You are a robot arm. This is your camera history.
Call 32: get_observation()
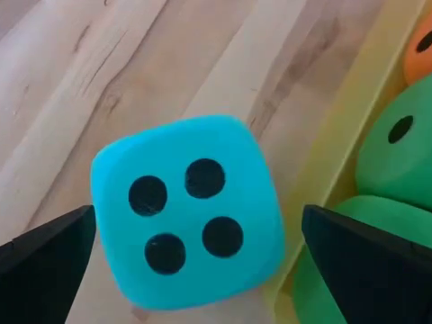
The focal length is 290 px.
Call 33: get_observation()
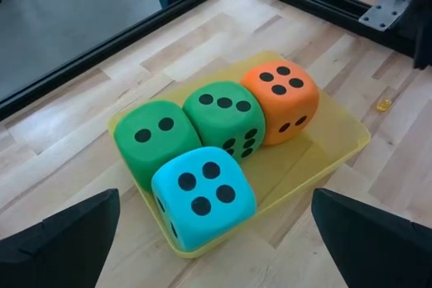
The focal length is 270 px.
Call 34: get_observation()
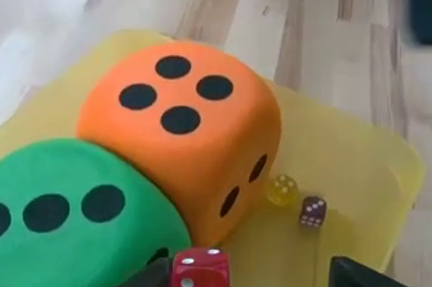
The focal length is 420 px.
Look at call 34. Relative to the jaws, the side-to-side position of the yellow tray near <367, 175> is 8.6 centimetres right.
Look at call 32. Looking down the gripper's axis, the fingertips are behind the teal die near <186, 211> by 1.3 centimetres.
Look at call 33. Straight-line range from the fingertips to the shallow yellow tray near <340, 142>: 32.5 centimetres.
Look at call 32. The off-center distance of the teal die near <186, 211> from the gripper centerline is 0.5 centimetres left.
